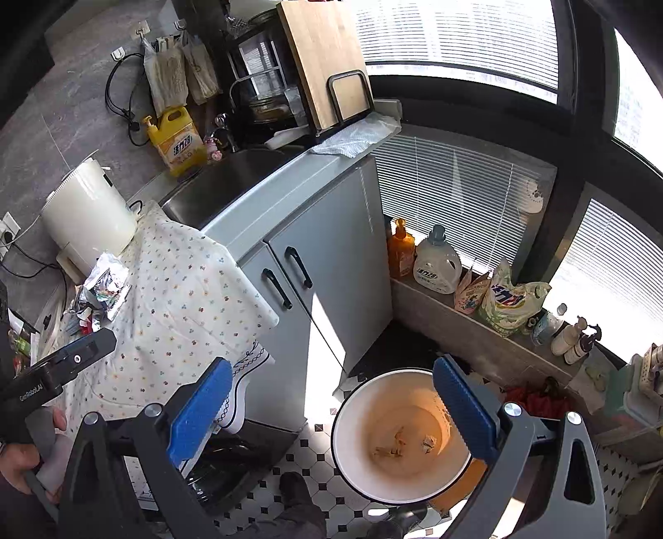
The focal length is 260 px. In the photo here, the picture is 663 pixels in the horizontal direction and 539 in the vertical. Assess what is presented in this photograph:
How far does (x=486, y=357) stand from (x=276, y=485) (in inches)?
40.94

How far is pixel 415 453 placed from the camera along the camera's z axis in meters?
0.469

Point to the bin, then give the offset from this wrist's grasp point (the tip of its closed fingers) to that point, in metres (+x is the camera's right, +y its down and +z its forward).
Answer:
(352, 419), offset (0.038, 0.209, 0.287)

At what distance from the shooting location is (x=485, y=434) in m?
0.060

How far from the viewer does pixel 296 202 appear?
41.5cm

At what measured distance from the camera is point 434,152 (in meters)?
0.563

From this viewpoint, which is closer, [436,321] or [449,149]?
[449,149]

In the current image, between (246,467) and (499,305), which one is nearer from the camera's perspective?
(499,305)

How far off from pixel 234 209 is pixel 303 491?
3.471 feet

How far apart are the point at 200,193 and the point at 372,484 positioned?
2.688 feet

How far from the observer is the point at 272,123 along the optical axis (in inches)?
21.13

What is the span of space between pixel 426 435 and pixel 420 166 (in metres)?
0.700

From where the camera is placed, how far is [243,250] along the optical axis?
1.239ft

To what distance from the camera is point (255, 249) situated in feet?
1.348

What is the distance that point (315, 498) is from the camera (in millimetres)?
787

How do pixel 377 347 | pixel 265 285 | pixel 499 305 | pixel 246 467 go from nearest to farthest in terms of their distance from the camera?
pixel 265 285 < pixel 499 305 < pixel 246 467 < pixel 377 347

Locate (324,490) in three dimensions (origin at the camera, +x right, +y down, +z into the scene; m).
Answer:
(-0.030, 0.861, 0.805)

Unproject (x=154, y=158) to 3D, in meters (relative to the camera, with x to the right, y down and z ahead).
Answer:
(-0.565, -0.402, 0.596)
